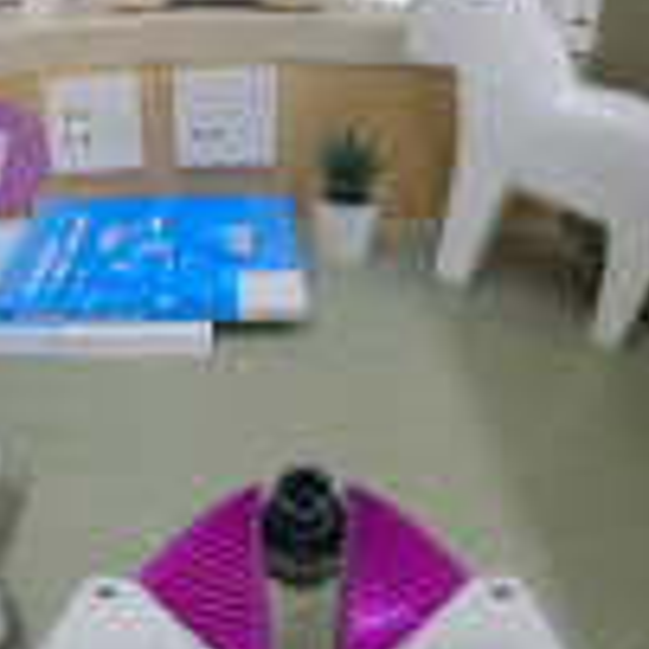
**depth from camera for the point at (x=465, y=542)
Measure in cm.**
Approximately 28.0 centimeters.

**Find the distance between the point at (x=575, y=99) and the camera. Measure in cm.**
Approximately 34.3 centimeters.

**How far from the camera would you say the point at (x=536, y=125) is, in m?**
Approximately 0.360 meters.

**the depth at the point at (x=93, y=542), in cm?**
Approximately 26.1 centimeters.

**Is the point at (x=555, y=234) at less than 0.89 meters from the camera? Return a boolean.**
True

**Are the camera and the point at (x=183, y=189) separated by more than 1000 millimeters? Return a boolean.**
False

